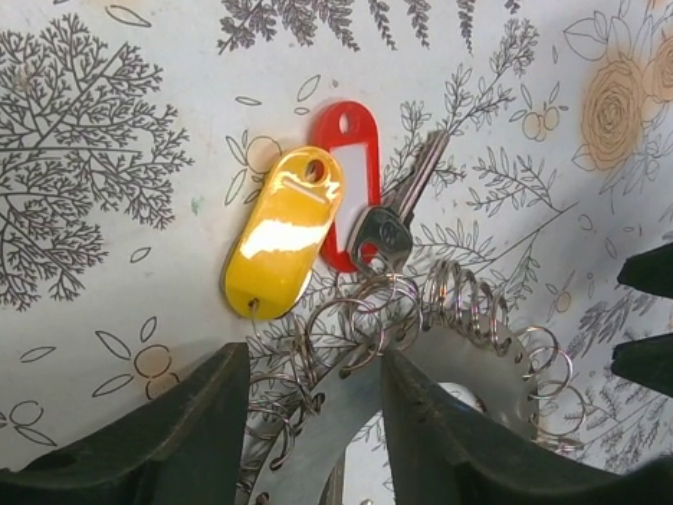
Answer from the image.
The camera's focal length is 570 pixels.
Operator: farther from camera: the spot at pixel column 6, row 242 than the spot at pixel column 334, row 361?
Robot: no
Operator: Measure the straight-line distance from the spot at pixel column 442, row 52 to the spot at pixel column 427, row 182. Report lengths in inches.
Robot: Roughly 1.5 inches.
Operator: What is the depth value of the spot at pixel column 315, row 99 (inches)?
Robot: Depth: 6.1 inches.
